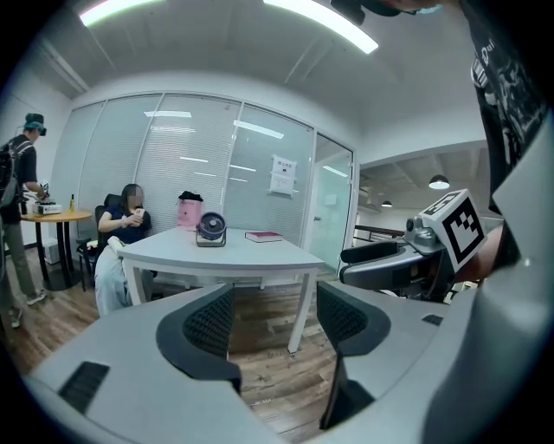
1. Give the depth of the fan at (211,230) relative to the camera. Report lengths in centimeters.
69.3 centimeters.
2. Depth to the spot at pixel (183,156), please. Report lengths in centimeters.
121.2 centimeters.
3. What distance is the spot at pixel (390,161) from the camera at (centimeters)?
171.5 centimeters.
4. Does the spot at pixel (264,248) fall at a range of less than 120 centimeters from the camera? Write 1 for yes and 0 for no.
1
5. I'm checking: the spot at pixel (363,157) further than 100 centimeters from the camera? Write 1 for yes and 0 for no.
1
